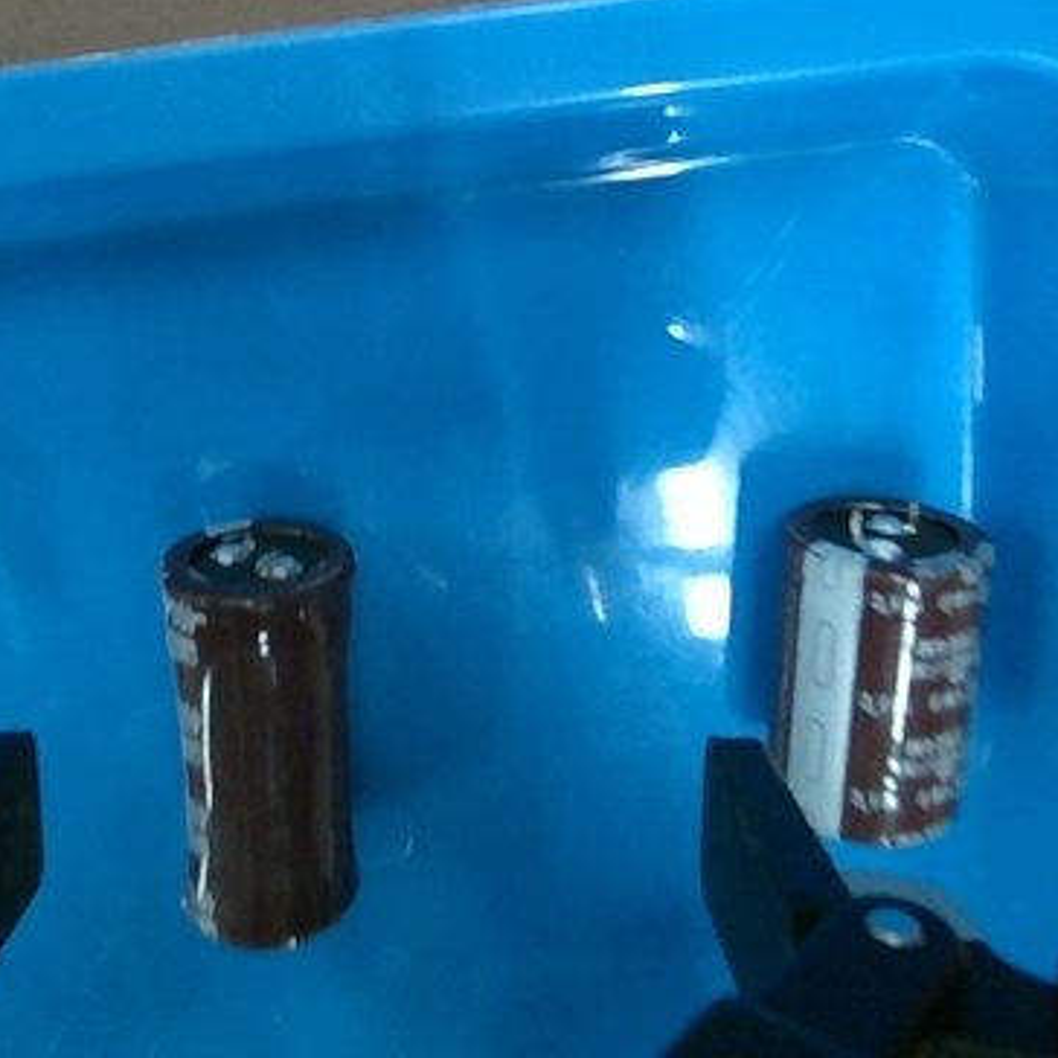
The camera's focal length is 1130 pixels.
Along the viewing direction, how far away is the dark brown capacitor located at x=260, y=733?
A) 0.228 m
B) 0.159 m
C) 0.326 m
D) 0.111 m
B)
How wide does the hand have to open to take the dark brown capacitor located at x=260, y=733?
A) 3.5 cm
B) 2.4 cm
B)
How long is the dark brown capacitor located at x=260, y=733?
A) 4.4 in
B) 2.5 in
B)
